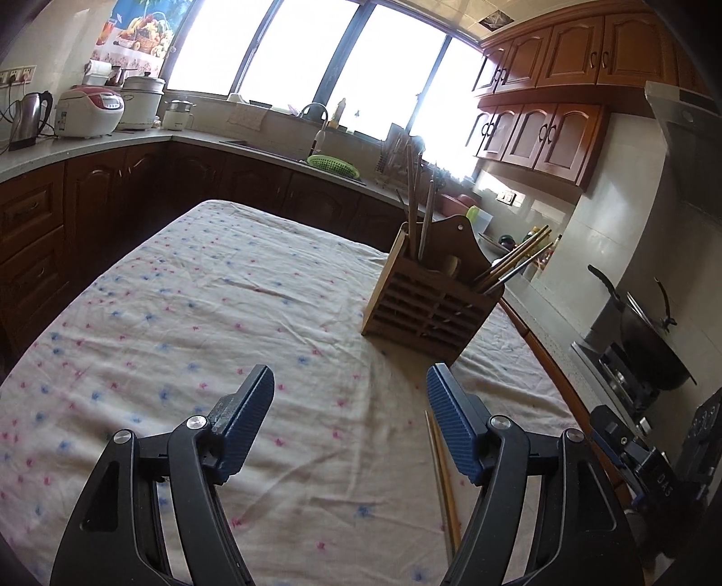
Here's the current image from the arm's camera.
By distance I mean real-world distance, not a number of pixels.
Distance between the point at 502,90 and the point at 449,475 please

177.3 cm

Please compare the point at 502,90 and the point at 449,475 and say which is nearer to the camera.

the point at 449,475

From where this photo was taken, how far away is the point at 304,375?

25.9 cm

